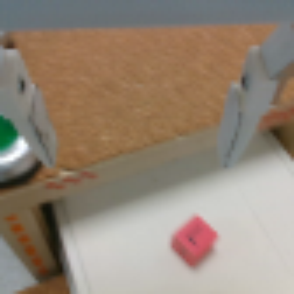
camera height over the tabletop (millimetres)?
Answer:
The camera is at 292 mm.
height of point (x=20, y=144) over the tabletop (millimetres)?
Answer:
Its height is 34 mm.
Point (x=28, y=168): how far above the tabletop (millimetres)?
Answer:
It's 16 mm up.
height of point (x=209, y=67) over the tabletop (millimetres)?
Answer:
Its height is 0 mm.
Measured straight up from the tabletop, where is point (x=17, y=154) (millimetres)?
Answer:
Its height is 31 mm.
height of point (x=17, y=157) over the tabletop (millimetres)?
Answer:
It's 30 mm up.
